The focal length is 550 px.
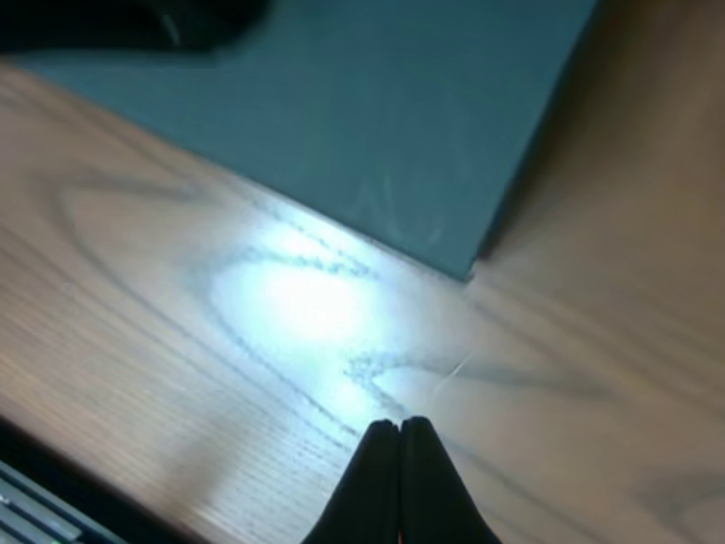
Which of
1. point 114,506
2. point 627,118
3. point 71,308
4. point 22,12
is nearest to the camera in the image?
point 22,12

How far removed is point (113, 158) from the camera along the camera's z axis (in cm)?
27.4

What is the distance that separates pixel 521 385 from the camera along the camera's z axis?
9.13 inches

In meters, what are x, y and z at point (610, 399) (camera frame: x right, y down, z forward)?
(0.103, 0.053, 0.220)

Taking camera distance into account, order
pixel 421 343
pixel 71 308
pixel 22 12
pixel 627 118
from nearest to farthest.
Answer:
pixel 22 12, pixel 627 118, pixel 421 343, pixel 71 308

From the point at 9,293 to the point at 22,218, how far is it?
0.050 metres

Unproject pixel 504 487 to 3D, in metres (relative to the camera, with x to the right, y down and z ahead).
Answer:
(0.066, 0.099, 0.248)

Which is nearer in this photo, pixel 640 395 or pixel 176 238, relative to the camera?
pixel 640 395

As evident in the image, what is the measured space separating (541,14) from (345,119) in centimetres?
5.2

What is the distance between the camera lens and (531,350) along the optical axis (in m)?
0.226

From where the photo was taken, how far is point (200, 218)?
0.266 meters

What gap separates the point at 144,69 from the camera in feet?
0.497

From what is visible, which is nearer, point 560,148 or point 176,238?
point 560,148

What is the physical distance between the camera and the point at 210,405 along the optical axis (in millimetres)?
295

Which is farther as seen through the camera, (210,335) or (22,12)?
(210,335)

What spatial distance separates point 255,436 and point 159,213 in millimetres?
124

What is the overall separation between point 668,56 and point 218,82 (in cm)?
15.2

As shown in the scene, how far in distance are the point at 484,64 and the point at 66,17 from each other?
94mm

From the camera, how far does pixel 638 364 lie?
212 millimetres

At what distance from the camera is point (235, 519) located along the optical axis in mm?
311

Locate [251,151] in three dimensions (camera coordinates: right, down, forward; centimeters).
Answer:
(-3.0, -3.3, 14.8)

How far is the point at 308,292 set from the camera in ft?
0.839

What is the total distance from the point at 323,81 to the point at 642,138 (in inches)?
4.87
